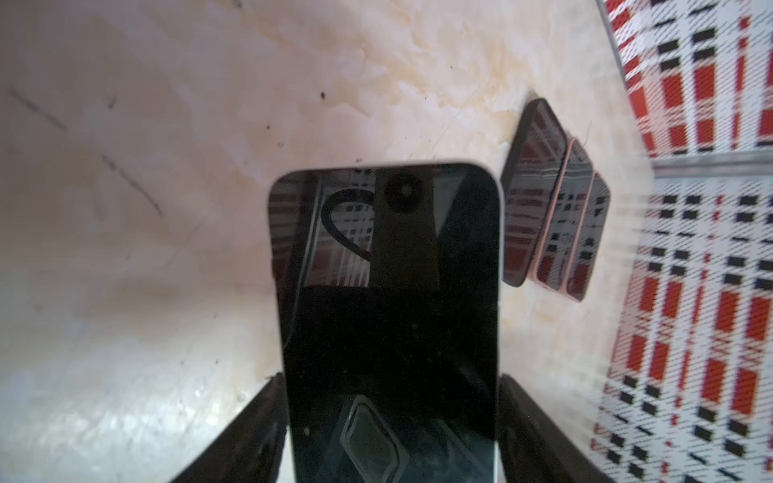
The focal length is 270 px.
> How far in the gripper's pointing direction does the phone seen at (389,293) lie beyond the fingertips? (Unit: millimetres) Number only.
9
> How should I move — left/right, up/down — so the gripper aims at the phone seen at (389,293)? (Unit: millimetres) Number only. Positive means right and up.
(0, 34)
